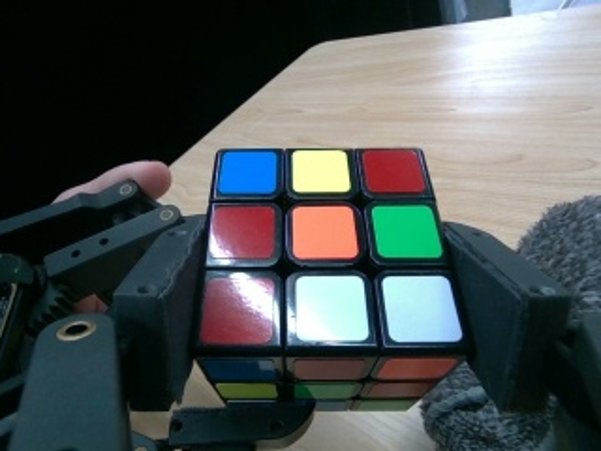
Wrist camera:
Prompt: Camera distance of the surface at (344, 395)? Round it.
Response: ~10 cm.

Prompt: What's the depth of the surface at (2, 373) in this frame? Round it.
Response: ~11 cm.

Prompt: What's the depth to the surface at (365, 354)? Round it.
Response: ~8 cm.

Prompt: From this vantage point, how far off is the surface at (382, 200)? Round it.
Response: ~10 cm.

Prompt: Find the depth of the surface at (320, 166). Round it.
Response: ~10 cm.

